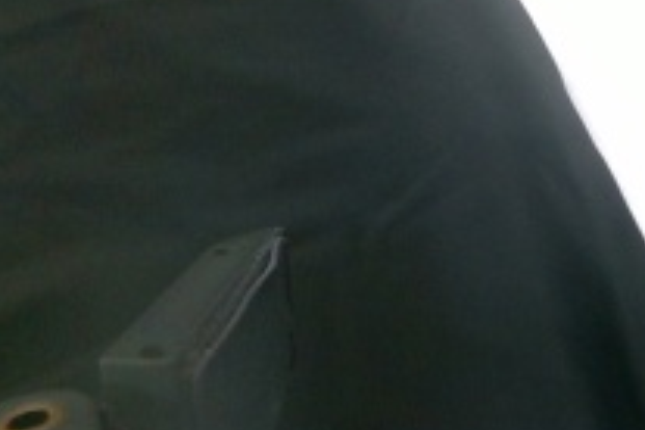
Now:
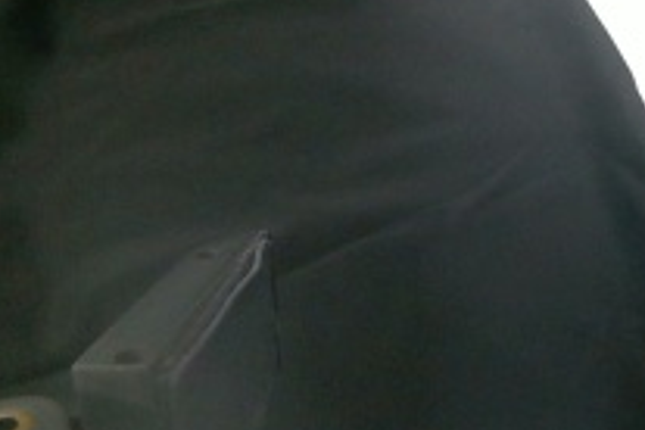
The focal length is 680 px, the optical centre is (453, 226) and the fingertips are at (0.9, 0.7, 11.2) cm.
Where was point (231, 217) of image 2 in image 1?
[136, 235]
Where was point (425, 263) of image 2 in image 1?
[352, 279]
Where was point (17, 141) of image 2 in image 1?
out of view
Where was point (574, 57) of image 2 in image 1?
[500, 54]
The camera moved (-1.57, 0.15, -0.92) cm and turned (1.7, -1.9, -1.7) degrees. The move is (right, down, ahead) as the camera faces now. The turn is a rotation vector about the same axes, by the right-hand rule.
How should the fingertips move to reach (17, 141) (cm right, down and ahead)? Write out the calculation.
In image 1: out of view, so can't triangulate
Depth ~ 19.7 cm
Right of the camera ~ -12.8 cm
Down from the camera ~ -2.5 cm
Offset = (right, down, depth) - fingertips = (-12.8, -2.5, 19.7) - (0.9, 0.7, 11.2) = (-13.7, -3.2, 8.5) cm
If I closed now, would that point be between the fingertips? no
